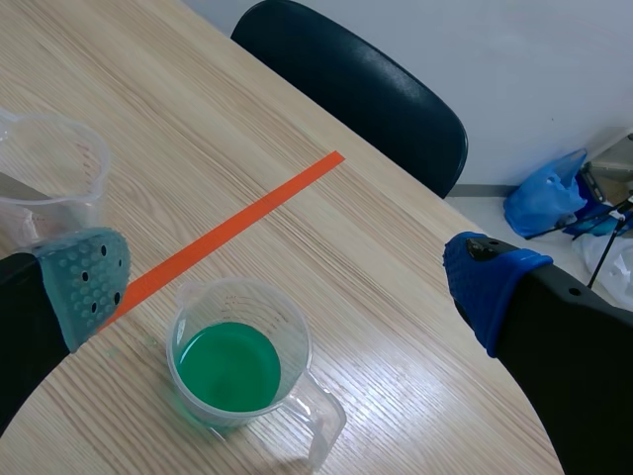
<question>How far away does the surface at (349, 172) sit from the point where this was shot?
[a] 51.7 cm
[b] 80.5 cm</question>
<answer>a</answer>
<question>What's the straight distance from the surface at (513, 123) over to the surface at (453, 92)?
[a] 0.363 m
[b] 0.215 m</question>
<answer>a</answer>
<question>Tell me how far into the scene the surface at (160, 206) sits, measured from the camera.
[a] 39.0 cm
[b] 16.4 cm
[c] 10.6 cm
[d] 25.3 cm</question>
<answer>a</answer>
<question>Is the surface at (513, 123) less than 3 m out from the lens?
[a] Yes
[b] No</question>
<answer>a</answer>
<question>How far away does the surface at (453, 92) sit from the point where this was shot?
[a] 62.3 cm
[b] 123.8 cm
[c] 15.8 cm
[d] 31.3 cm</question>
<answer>b</answer>
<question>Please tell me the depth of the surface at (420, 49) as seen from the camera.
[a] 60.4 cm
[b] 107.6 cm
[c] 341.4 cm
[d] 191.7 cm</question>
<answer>b</answer>
